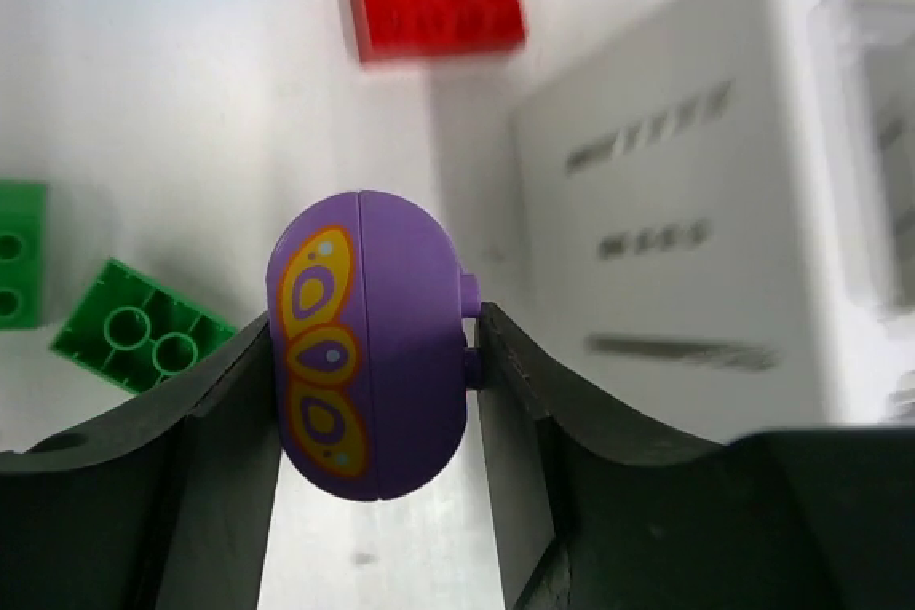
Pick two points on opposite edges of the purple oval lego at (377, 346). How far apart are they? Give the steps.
True size ≈ 6.4 cm
Endpoints: (362, 190), (392, 499)
Size in the image = √((392 - 362)² + (499 - 190)²) = 310 px
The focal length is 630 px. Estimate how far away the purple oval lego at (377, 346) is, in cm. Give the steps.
Distance = focal length · true size / size in the image = 630 · 6.4 / 310 = 13.0 cm
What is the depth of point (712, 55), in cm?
15.2
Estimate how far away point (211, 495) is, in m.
0.085
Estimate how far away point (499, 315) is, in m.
0.136
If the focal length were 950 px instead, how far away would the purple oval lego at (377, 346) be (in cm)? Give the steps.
Distance = focal length · true size / size in the image = 950 · 6.4 / 310 = 19.6 cm
